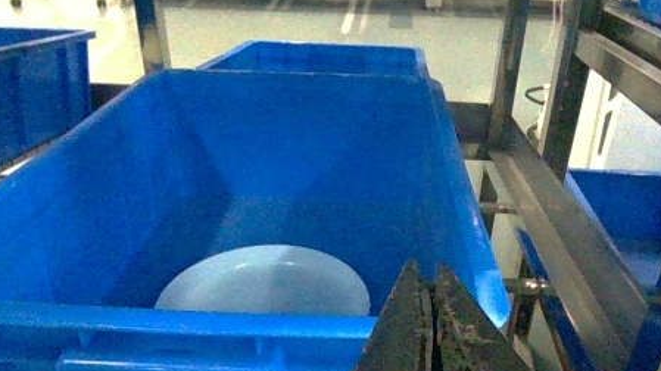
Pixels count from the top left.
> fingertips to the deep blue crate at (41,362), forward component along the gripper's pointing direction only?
Approximately 0.111 m.
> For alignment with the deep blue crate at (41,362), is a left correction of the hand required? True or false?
true
